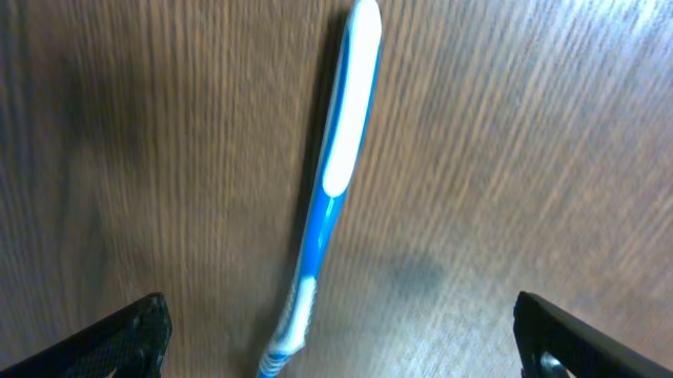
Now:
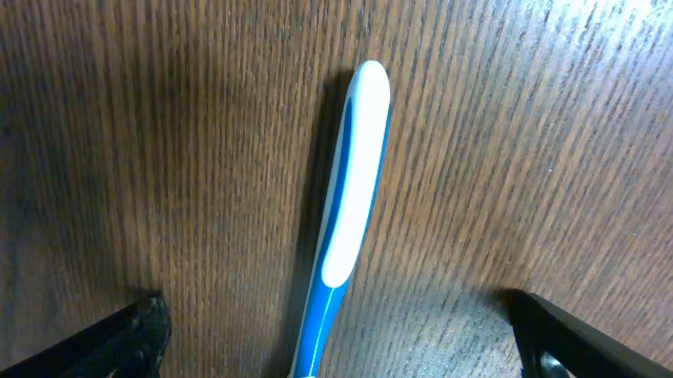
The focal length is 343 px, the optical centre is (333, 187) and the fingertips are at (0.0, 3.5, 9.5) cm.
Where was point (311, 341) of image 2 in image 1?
[312, 247]
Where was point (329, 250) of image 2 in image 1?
[330, 158]
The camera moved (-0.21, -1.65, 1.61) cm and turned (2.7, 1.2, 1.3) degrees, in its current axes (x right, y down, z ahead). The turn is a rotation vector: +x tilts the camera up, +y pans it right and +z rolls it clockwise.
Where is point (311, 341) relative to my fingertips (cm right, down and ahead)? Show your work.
Same point in image 1: (312, 247)
Lens distortion: small
With the camera's turn undone = (312, 247) rotated by (-2.7, -1.2, -1.3) degrees = (306, 264)
Shift in y = 264 - 341 = -77 px
Pixels from centre = 264 - 187 = 77 px
Depth = (focal length × move down - pixels from centre × move ahead) / shift = (343 × (-1.65) - 77 × 1.61) / (-77) = (-565.95 - 123.97) / (-77) = -689.92 / (-77) = 9.0 cm
Right of the camera = (x - centre x) × depth / focal length = (311 - 333) × 9.0 / 343 = -0.6 cm
Down from the camera = (y - centre y) × depth / focal length = (341 - 187) × 9.0 / 343 = 4.0 cm
Offset = (right, down, depth) - fingertips = (-0.6, 4.0, 9.0) - (0.0, 3.5, 9.5) = (-0.6, 0.5, -0.5) cm
Between the fingers? yes
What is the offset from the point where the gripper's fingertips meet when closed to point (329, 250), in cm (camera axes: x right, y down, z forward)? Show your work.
Same point in image 1: (330, 158)
Lens distortion: small
With the camera's turn undone = (330, 158) rotated by (-2.7, -1.2, -1.3) degrees = (322, 174)
Shift in y = 174 - 250 = -76 px
Pixels from centre = 174 - 187 = -13 px
Depth = (focal length × move down - pixels from centre × move ahead) / shift = (343 × (-1.65) - (-13) × 1.61) / (-76) = (-565.95 - (-20.93)) / (-76) = -545.02 / (-76) = 7.2 cm
Right of the camera = (x - centre x) × depth / focal length = (329 - 333) × 7.2 / 343 = -0.1 cm
Down from the camera = (y - centre y) × depth / focal length = (250 - 187) × 7.2 / 343 = 1.3 cm
Offset = (right, down, depth) - fingertips = (-0.1, 1.3, 7.2) - (0.0, 3.5, 9.5) = (-0.1, -2.2, -2.3) cm
Between the fingers? no
